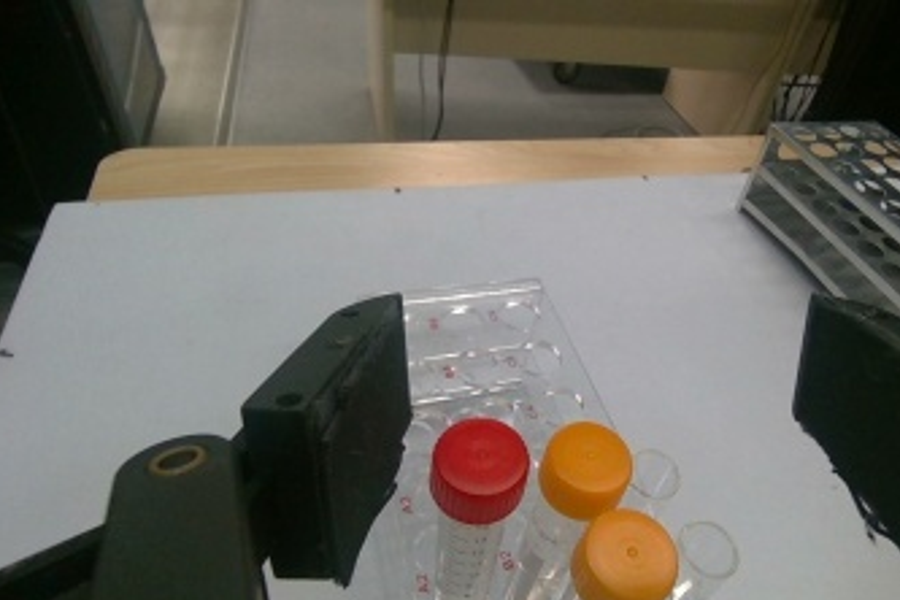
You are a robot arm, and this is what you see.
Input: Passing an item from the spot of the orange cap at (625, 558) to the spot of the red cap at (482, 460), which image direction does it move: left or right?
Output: Left
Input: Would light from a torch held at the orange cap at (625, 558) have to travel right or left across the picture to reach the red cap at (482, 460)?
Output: Left
